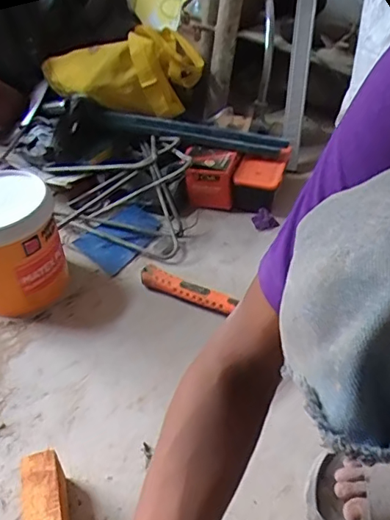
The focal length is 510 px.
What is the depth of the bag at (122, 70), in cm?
96.9
